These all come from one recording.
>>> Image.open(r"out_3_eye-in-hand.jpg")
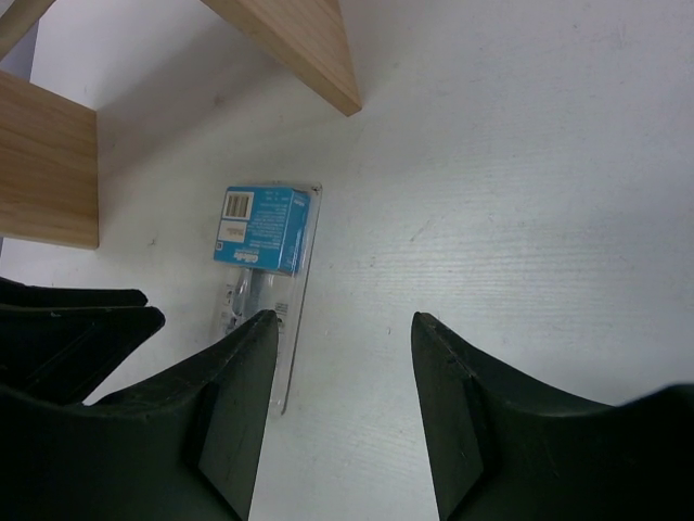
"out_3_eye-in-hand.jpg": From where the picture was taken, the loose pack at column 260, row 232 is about 35.9 cm away.
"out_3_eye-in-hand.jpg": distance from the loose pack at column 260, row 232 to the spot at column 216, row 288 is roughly 8.9 cm
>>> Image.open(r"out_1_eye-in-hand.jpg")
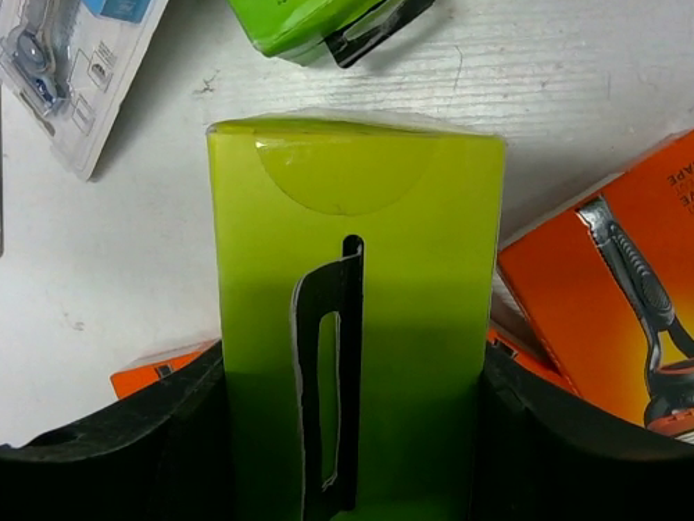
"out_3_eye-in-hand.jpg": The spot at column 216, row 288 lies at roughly 41.0 cm from the camera.
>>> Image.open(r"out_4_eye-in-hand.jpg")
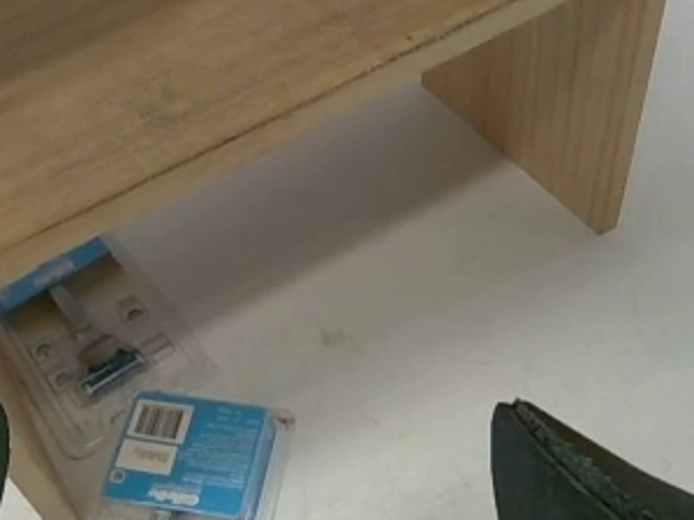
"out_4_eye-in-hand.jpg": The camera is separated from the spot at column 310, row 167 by 67.1 cm.
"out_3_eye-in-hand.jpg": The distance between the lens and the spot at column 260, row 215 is 36.2 cm.
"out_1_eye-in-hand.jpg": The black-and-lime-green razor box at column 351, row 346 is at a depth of 10.4 cm.
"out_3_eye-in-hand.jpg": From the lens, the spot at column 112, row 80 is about 56.9 cm away.
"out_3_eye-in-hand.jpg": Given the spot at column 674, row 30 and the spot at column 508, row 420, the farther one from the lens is the spot at column 674, row 30.
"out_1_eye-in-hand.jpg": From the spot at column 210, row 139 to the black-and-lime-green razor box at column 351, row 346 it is 4.6 cm.
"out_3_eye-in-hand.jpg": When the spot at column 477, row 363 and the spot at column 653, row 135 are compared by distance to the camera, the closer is the spot at column 477, row 363.
